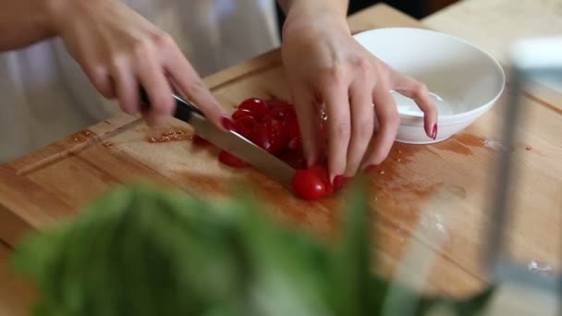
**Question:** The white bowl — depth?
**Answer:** 1.45 m

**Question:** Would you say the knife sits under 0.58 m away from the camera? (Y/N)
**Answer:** N

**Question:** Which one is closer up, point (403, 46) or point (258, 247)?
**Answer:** Point (258, 247)

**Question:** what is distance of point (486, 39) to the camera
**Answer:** 1.58 m

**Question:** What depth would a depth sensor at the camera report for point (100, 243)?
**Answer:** 0.78 m

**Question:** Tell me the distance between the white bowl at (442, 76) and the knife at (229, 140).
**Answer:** 0.31 m

